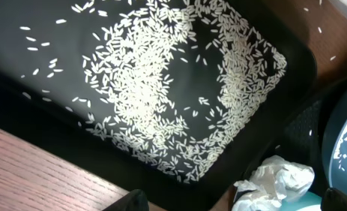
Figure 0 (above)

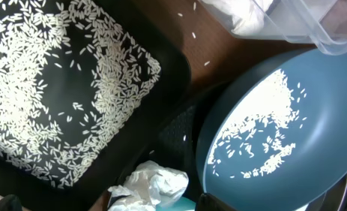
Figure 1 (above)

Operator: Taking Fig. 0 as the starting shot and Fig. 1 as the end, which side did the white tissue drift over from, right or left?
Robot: right
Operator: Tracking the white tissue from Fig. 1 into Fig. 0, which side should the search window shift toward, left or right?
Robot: right
